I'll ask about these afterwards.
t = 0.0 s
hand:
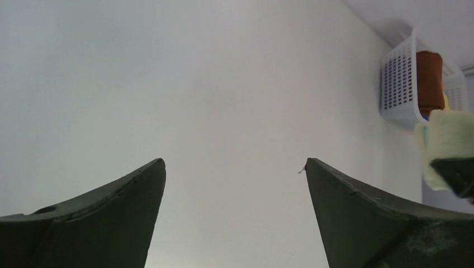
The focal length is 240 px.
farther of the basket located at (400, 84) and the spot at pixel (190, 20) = basket located at (400, 84)
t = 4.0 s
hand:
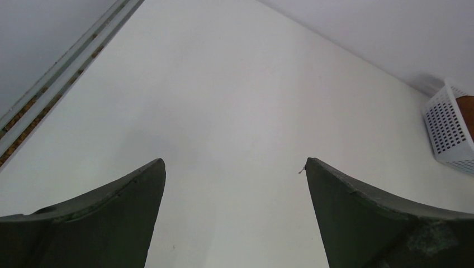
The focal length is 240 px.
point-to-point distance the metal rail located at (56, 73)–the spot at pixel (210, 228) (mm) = 361
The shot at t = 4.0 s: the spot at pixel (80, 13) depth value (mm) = 417
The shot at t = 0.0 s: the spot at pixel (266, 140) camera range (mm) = 436
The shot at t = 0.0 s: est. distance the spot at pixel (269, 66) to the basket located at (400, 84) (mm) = 390
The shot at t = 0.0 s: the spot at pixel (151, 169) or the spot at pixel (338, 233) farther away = spot at pixel (151, 169)
